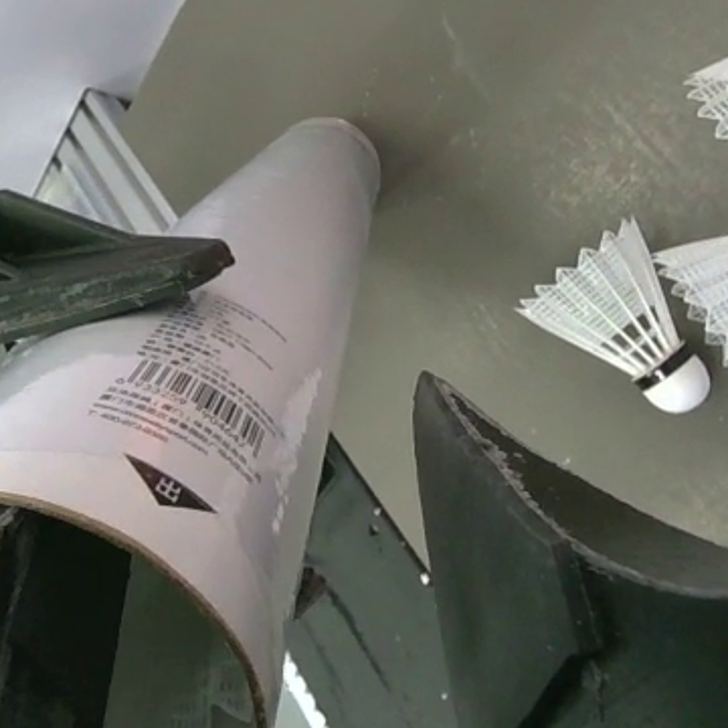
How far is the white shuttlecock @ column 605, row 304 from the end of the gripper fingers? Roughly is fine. 21 cm.
